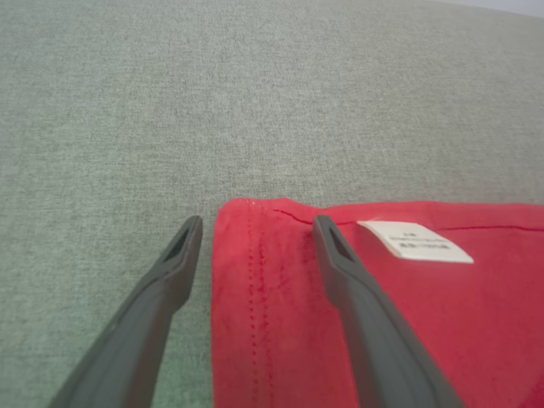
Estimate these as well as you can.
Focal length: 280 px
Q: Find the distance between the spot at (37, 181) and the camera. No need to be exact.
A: 4 inches
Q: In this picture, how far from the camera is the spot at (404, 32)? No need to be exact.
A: 9 inches
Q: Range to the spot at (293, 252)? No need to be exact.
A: 4 inches
